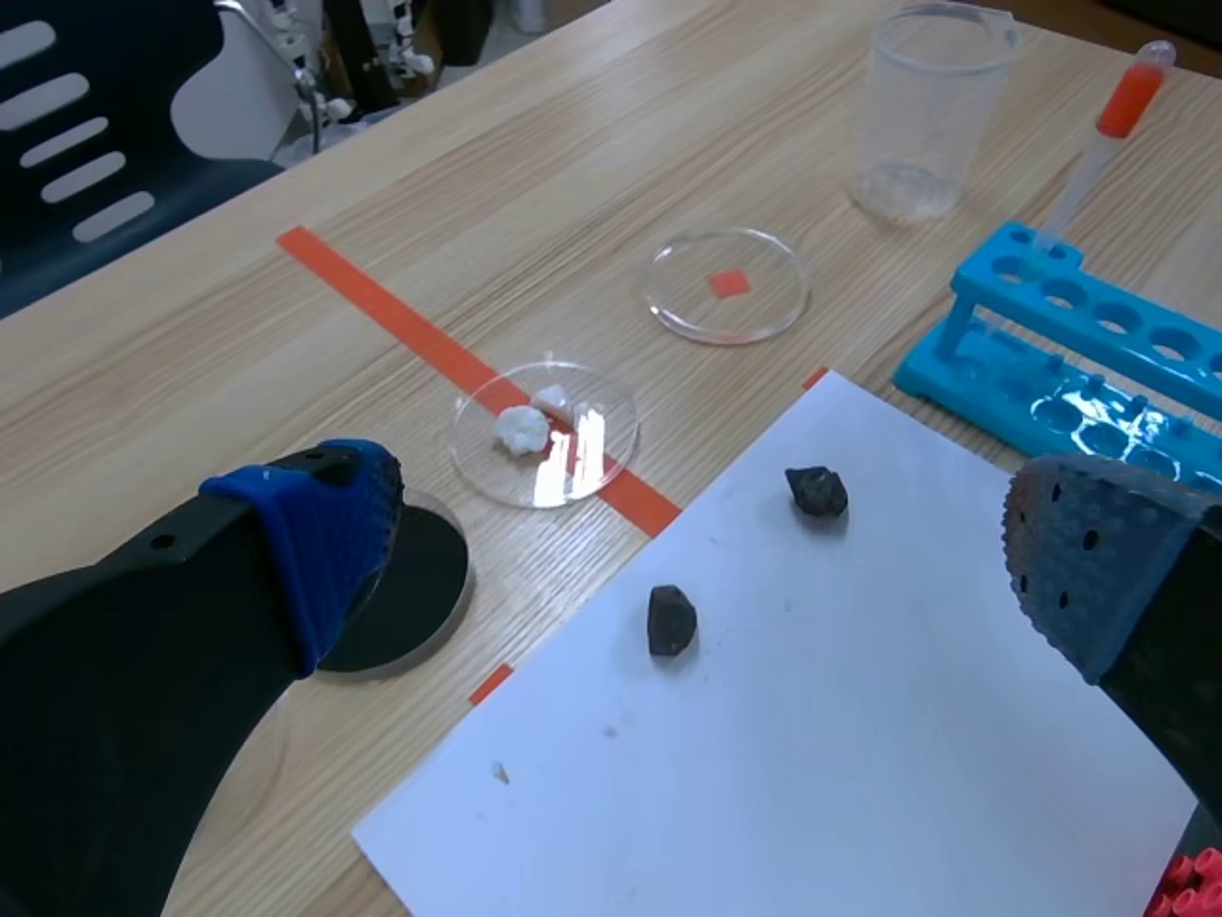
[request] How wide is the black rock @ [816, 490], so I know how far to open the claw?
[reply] About 0.9 in.
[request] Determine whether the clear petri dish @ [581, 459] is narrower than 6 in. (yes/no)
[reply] Yes.
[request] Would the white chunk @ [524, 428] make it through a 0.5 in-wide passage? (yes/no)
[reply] No.
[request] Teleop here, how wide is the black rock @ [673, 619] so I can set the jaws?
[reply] About 0.7 in.
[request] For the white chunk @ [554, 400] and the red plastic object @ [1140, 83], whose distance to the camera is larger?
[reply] The white chunk.
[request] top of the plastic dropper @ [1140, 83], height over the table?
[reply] About 6.3 in.
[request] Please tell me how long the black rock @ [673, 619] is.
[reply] About 1.1 in.
